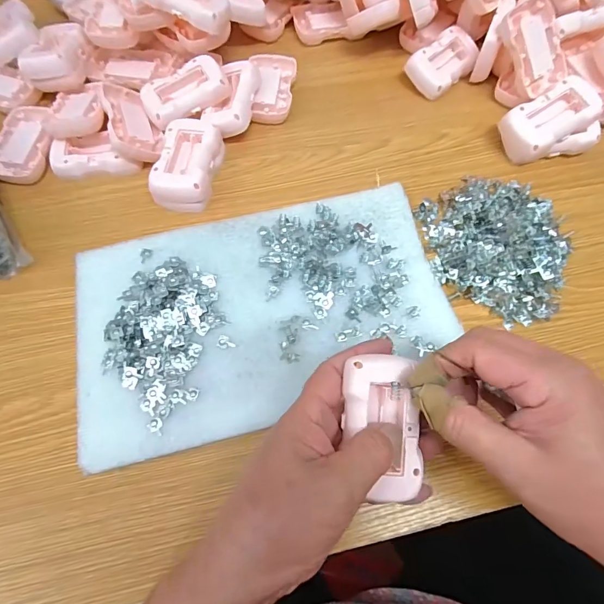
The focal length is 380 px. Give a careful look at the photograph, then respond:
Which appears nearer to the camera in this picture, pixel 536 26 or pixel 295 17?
pixel 536 26

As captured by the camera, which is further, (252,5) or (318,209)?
(252,5)

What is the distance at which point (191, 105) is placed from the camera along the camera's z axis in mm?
386

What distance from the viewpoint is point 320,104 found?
16.53 inches

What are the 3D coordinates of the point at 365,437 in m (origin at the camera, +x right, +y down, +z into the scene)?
(0.035, 0.074, 0.210)

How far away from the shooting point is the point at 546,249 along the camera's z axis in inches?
13.21

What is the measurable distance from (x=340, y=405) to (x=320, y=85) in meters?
0.359

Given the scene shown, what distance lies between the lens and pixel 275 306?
0.321 metres

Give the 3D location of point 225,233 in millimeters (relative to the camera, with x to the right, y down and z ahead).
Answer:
(-70, -63, 351)

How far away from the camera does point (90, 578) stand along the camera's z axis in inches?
10.14

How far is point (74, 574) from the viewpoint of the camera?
25.7 centimetres

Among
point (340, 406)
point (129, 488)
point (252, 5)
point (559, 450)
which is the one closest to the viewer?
point (559, 450)

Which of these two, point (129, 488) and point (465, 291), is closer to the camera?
point (129, 488)

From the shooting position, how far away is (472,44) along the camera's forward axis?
0.430 meters

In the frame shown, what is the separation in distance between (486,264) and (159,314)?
0.917ft

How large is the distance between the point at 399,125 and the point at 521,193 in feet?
0.468

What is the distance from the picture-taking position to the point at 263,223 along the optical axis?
1.154 feet

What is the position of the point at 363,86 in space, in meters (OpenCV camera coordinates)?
(0.069, -0.243, 0.433)

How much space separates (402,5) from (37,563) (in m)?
0.586

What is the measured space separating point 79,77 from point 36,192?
0.138 metres

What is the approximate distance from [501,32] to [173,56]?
353 millimetres

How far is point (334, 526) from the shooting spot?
0.610 feet

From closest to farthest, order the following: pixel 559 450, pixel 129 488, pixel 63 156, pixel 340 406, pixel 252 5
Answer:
pixel 559 450
pixel 340 406
pixel 129 488
pixel 63 156
pixel 252 5
